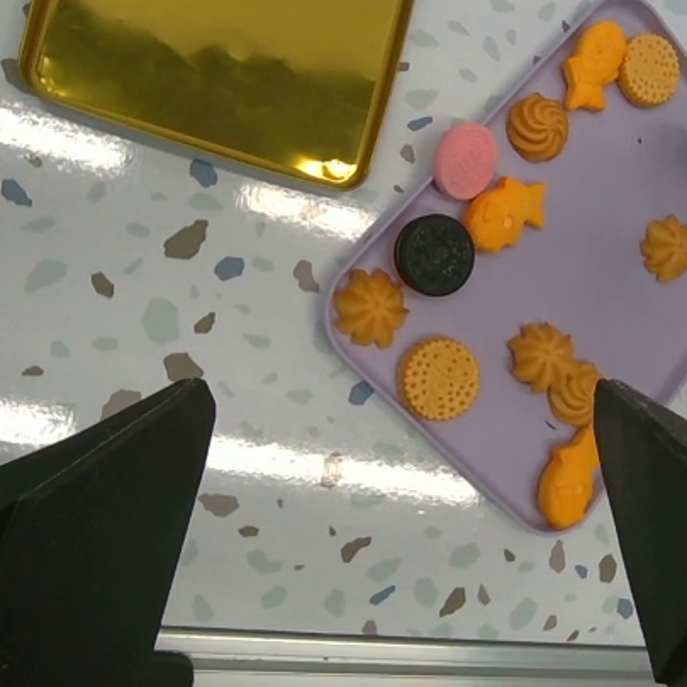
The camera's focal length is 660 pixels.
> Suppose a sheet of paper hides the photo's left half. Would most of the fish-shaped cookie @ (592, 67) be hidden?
no
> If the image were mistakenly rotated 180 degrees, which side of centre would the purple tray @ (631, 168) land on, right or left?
left
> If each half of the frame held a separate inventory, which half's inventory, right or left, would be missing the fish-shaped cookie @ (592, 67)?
left
